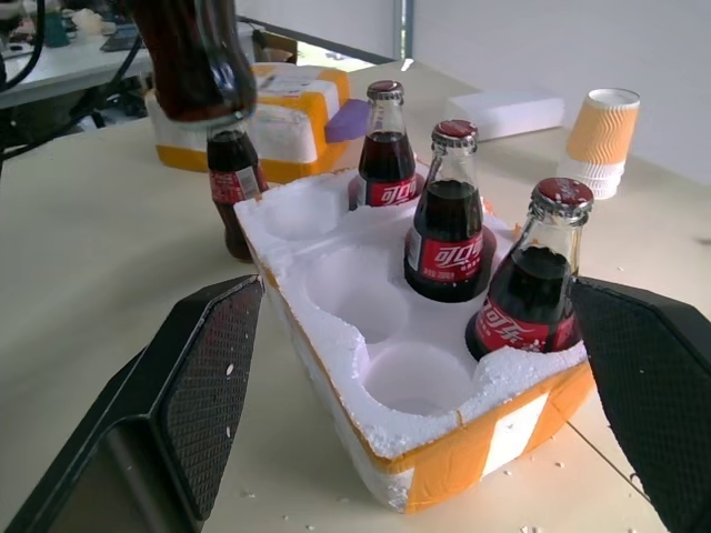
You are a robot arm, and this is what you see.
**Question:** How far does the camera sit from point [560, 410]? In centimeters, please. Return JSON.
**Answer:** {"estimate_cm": 26.7}

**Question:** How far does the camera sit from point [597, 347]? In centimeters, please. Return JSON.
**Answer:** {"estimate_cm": 9.0}

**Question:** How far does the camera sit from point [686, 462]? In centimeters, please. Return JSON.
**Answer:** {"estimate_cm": 6.4}

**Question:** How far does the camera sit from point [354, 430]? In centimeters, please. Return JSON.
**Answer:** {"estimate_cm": 21.7}

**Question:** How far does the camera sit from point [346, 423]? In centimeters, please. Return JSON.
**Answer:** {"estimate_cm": 23.8}

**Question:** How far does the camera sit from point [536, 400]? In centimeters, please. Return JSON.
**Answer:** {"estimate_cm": 23.1}

